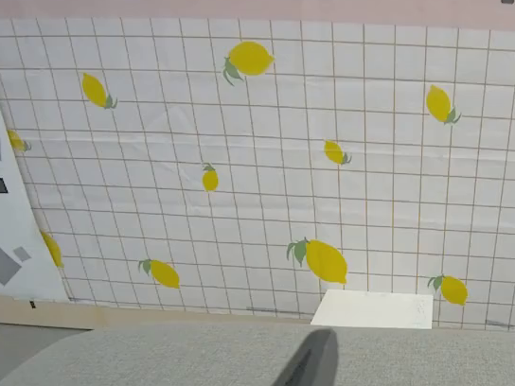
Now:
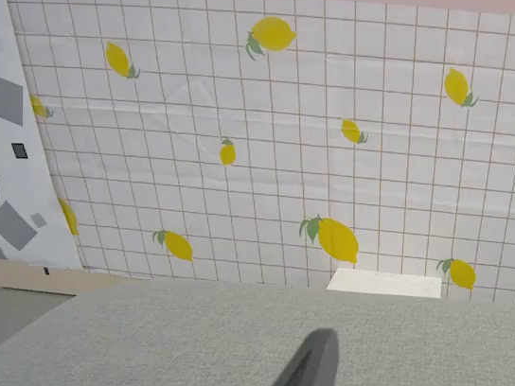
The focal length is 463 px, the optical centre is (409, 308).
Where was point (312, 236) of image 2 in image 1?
[300, 258]
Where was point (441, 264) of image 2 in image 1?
[432, 281]
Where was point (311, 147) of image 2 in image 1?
[295, 169]
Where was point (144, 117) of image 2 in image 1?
[124, 147]
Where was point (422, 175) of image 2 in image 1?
[408, 193]
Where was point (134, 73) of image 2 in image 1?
[112, 103]
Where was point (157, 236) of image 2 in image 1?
[143, 265]
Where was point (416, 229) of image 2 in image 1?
[404, 247]
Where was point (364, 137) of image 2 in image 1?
[347, 158]
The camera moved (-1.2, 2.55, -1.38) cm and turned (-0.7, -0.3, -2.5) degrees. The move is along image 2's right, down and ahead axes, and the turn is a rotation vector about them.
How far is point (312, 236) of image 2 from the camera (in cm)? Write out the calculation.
Match in image 1: (300, 258)
Lens distortion: small
With the camera's turn undone = (300, 258) rotated by (0.7, 0.3, 2.5) degrees = (305, 248)
Disparity in y = 248 - 236 = 12 px
Pixels from centre = 248 - 308 = -60 px
Depth = (focal length * move down - pixels from centre * move ahead) / disparity = (463 * 2.55 - (-60) * (-1.38)) / 12 = (1180.65 - 82.8) / 12 = 1097.85 / 12 = 91.5 cm
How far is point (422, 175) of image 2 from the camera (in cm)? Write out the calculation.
Match in image 1: (408, 193)
Lens distortion: small
With the camera's turn undone = (408, 193) rotated by (0.7, 0.3, 2.5) degrees = (416, 187)
Disparity in y = 187 - 175 = 12 px
Pixels from centre = 187 - 308 = -121 px
Depth = (focal length * move down - pixels from centre * move ahead) / disparity = (463 * 2.55 - (-121) * (-1.38)) / 12 = (1180.65 - 166.98) / 12 = 1013.67 / 12 = 84.5 cm
